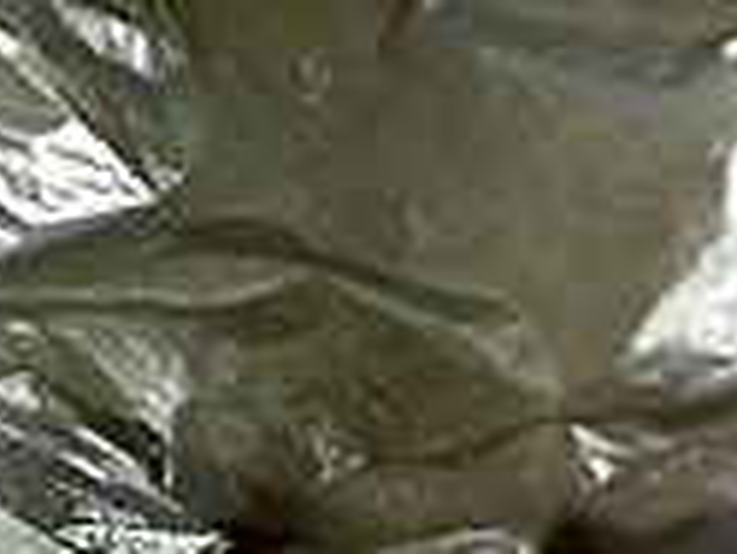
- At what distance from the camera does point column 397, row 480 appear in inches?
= 5.5
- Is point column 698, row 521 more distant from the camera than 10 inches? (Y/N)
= N
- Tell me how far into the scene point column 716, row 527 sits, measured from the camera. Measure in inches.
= 4.1
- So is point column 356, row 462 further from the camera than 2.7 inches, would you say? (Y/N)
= Y
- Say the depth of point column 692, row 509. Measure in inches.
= 5.0
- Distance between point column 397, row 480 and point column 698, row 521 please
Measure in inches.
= 2.8
